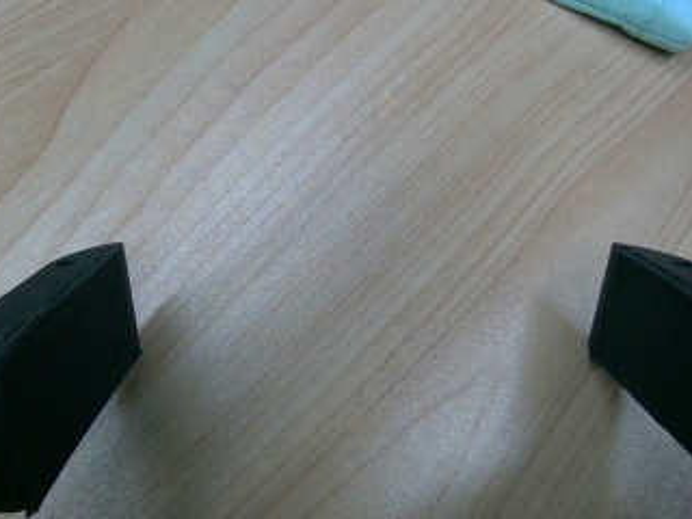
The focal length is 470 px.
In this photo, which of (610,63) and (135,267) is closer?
(135,267)

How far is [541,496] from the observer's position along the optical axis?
0.284ft

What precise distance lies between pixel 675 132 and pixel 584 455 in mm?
85

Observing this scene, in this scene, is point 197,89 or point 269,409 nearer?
point 269,409

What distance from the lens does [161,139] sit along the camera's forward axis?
0.376 ft

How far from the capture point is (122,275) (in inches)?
3.07

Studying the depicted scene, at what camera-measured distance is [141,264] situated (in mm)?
101

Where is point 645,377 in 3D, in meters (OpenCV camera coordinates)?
(0.048, 0.019, 0.077)

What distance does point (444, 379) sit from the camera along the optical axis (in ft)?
0.309

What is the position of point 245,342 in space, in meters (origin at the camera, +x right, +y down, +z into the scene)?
(-0.021, 0.017, 0.095)

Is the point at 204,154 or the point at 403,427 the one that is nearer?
the point at 403,427

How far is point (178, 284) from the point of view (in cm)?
10.0

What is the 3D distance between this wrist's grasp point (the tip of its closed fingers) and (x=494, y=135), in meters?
0.047

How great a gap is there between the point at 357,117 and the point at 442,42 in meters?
0.036

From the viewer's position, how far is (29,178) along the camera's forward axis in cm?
10.9

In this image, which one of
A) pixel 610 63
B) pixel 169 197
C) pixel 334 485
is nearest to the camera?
pixel 334 485

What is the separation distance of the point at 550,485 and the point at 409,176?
0.230 feet

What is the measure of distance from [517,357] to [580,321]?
0.016 metres

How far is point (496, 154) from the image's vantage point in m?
0.117

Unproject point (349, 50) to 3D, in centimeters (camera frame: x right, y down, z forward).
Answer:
(0.1, -5.7, 12.9)

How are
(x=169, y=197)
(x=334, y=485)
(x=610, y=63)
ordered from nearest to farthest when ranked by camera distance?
(x=334, y=485), (x=169, y=197), (x=610, y=63)

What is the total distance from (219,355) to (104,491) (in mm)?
31

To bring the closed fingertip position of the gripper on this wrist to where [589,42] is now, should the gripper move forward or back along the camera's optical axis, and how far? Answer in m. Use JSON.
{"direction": "forward", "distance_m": 0.022}

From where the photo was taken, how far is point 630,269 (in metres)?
0.077

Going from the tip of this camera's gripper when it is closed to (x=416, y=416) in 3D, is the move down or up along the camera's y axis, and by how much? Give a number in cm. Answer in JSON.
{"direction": "down", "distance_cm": 2.8}

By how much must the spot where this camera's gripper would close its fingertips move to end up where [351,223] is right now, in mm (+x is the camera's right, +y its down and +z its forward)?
(-4, -10, -5)

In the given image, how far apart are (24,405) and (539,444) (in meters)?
0.085
